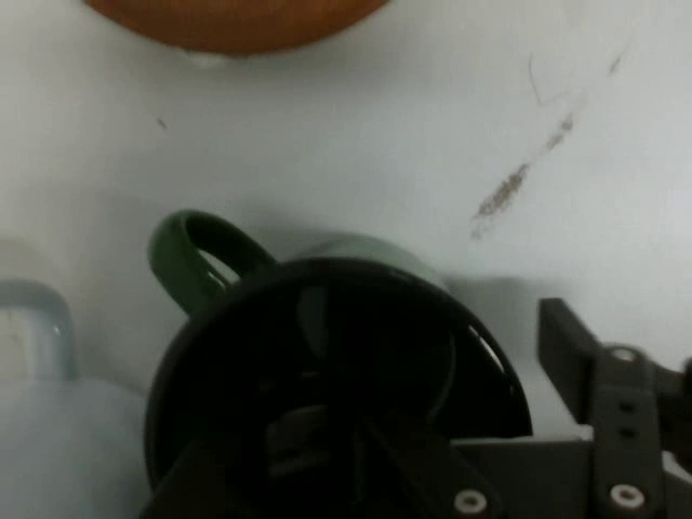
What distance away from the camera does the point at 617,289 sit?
0.228 meters

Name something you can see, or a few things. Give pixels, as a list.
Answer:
- dark green enamel mug (325,358)
- handle (197,256)

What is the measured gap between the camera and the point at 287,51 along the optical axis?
216 millimetres

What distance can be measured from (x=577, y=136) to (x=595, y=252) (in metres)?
0.040

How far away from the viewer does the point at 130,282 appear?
232 millimetres

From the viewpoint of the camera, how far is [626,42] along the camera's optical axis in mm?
213

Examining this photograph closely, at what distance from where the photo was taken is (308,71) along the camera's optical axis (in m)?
0.218

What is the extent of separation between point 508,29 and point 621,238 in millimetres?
80

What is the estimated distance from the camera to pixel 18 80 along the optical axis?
0.222 metres

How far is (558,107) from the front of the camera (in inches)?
8.57

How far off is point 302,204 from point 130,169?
0.060 meters

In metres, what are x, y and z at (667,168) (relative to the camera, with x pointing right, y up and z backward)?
(0.107, 0.030, -0.220)

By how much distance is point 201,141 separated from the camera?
0.223m

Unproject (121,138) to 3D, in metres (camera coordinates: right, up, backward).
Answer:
(-0.076, 0.041, -0.224)

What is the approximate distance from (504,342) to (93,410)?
14.6cm
